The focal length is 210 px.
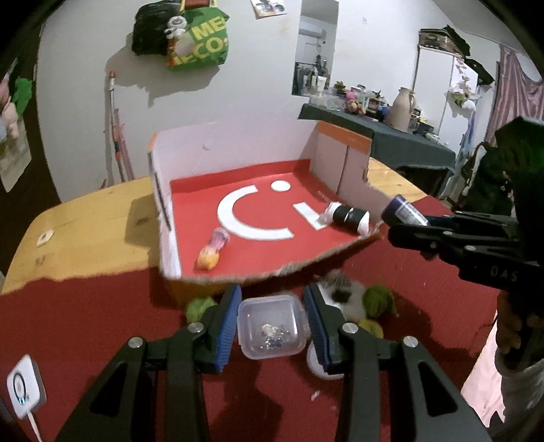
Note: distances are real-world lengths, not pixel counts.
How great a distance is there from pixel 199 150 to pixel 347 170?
0.774ft

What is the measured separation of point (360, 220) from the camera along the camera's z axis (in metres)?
0.247

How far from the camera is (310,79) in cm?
115.3

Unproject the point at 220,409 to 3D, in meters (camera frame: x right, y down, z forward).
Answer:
(-0.039, 0.129, 0.113)

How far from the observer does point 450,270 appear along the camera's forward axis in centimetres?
22.8

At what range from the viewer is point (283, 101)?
3.889 ft

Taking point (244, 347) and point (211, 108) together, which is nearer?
point (244, 347)

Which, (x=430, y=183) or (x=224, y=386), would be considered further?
(x=430, y=183)

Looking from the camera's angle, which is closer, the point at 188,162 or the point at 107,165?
the point at 188,162

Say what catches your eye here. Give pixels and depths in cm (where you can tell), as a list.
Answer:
- small tag (45,237)
- green fuzzy ball (199,308)
- white fluffy toy (343,292): 18.6 cm
- open cardboard box (170,238)
- wire (34,426)

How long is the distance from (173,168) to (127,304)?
206 millimetres

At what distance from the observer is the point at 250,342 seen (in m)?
0.097

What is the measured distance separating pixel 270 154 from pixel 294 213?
0.413 feet

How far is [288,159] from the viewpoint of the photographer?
0.362 m

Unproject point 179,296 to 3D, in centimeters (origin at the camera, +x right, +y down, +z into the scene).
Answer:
(-8.1, 5.3, 16.4)

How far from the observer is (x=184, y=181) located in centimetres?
29.9

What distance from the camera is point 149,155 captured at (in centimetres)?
16.3

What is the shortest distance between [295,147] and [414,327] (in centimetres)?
33.5
